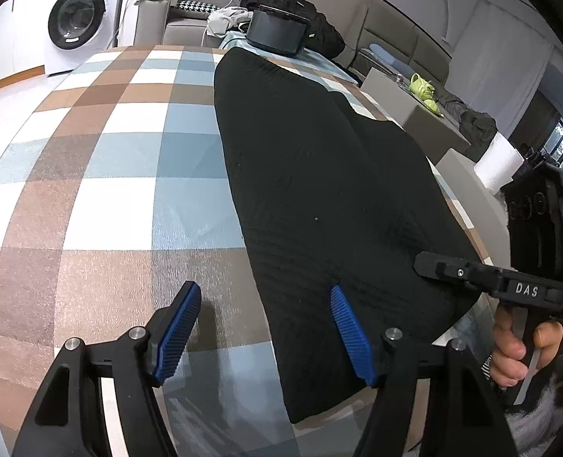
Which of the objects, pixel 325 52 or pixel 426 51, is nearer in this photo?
pixel 325 52

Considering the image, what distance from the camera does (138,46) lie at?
15.72 inches

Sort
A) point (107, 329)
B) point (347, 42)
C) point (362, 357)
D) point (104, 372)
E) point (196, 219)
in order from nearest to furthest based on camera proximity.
point (104, 372) → point (362, 357) → point (107, 329) → point (196, 219) → point (347, 42)

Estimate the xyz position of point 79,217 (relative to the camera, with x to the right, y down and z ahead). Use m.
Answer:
(-0.165, -0.009, 0.147)

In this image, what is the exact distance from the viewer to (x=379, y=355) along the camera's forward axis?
7.3 cm

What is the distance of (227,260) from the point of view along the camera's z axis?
0.18 meters

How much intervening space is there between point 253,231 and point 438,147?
1.15 metres

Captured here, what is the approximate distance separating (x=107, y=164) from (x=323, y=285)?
0.752ft

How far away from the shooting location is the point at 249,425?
115 millimetres

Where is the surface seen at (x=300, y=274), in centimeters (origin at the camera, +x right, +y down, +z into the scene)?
(1.5, 3.5, 18.4)

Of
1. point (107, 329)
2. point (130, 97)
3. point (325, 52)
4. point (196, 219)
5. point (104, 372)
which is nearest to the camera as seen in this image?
point (104, 372)

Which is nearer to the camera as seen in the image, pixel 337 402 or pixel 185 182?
pixel 337 402

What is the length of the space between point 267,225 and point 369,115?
0.49 meters

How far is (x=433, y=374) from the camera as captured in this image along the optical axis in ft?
0.22

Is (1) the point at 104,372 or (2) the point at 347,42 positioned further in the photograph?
(2) the point at 347,42

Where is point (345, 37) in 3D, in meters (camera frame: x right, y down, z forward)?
(0.828, -2.286, 2.162)

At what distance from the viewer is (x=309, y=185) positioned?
0.772 ft

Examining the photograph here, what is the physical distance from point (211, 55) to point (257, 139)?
1.308 feet

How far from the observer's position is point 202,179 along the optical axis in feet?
0.71

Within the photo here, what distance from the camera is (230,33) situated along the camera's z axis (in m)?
1.12

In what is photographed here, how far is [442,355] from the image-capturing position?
0.229 feet

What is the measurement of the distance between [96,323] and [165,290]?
57 millimetres

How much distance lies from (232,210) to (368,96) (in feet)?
2.28
